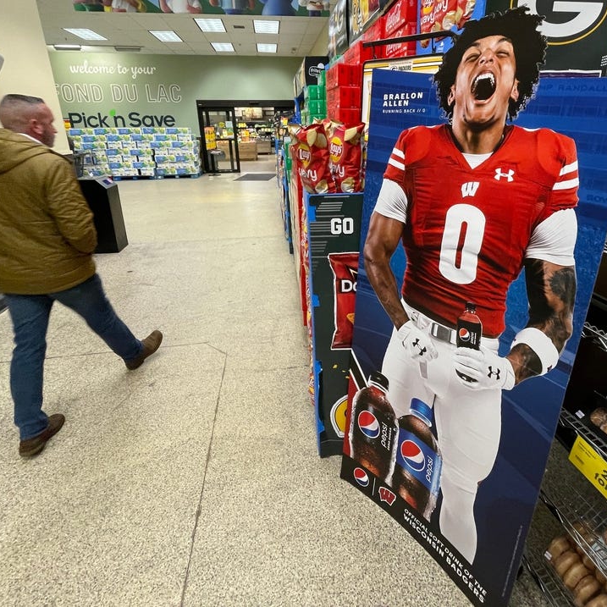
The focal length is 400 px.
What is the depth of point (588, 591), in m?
1.21
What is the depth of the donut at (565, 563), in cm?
127.9
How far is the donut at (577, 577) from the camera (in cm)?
124.1
